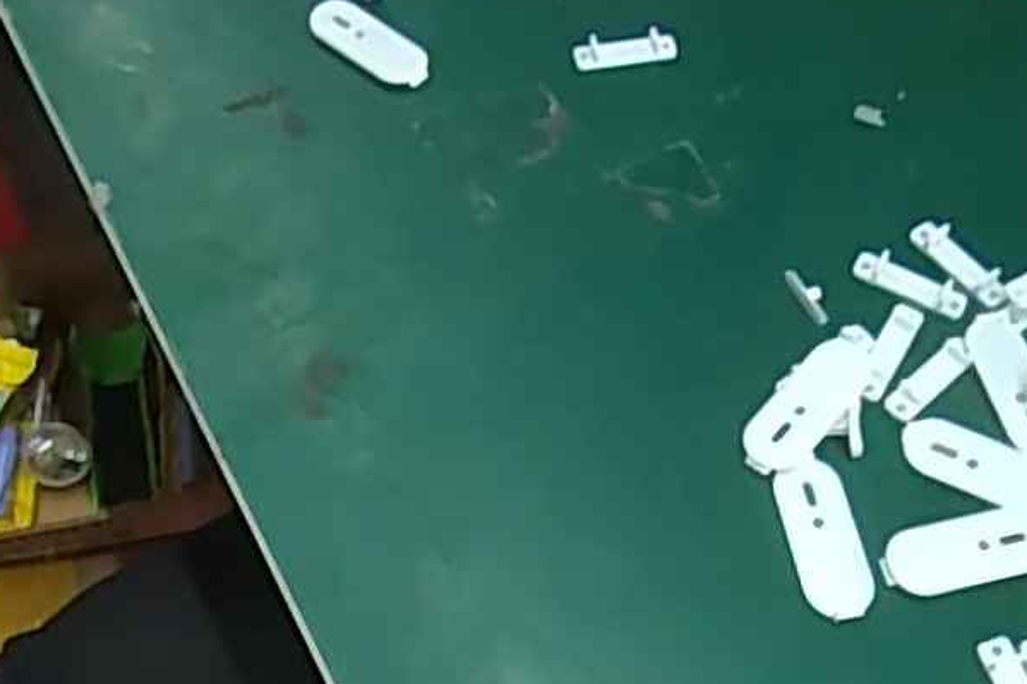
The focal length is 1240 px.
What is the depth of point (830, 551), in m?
0.349
